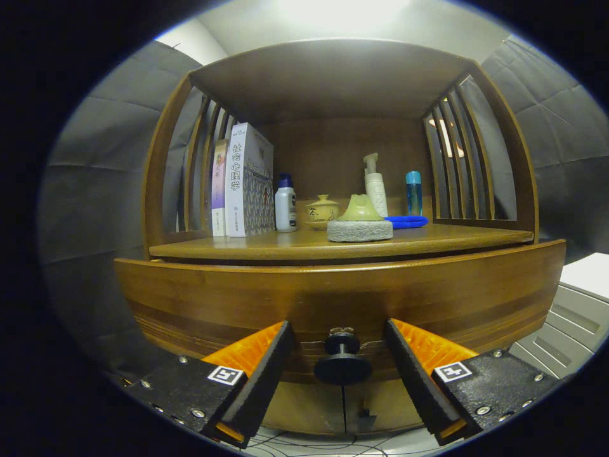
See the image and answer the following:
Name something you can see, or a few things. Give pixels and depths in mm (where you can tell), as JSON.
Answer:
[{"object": "blue dish", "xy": [406, 222]}, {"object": "blue cap", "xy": [286, 181], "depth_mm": 489}, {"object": "pump bottle", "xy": [375, 184], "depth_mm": 487}, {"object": "countertop stand books", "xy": [244, 181]}, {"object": "dark round knob", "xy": [342, 362]}, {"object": "wooden countertop", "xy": [451, 238]}]

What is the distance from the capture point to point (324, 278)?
13.9 centimetres

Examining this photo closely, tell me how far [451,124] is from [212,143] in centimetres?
55.5

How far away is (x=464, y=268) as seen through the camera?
12.1cm

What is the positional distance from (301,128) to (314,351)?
66.0cm

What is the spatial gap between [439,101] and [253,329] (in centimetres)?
62.7

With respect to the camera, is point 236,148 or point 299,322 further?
point 236,148

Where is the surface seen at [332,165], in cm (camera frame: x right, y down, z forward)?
(7.8, -21.3, 58.7)

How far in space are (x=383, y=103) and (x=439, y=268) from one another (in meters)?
0.52

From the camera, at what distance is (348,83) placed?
34.9cm

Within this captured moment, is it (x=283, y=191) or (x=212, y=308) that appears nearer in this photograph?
(x=212, y=308)

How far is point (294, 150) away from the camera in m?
0.60

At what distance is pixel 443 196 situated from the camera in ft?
1.46

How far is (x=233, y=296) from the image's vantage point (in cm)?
15.1

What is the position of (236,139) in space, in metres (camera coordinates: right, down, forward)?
(-0.138, -0.195, 0.355)

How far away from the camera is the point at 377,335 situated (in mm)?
134

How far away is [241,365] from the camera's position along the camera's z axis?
84mm

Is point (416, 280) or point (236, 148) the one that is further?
point (236, 148)
